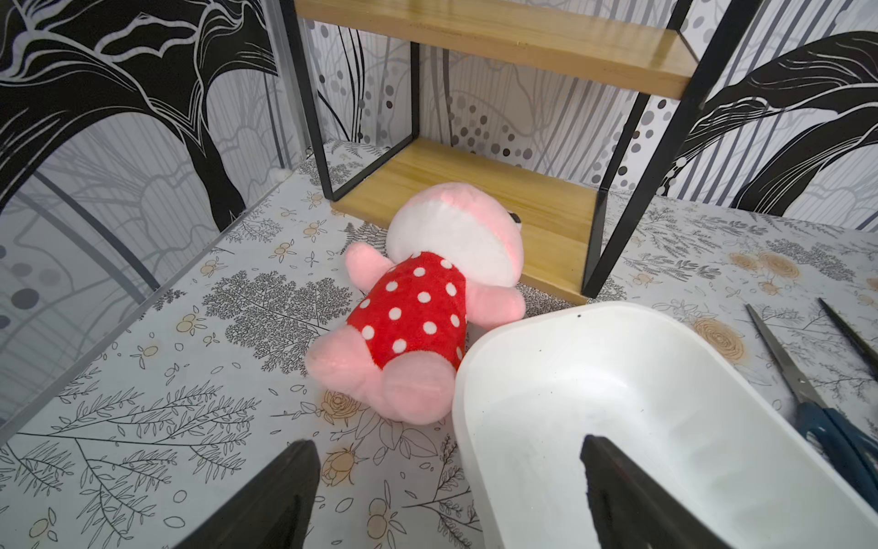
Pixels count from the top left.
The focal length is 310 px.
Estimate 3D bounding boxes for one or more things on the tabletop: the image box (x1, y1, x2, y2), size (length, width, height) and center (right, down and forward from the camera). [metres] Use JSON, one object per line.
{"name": "pink plush toy", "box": [305, 183, 525, 425], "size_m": [0.148, 0.122, 0.087], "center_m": [-0.011, 0.020, 0.213]}

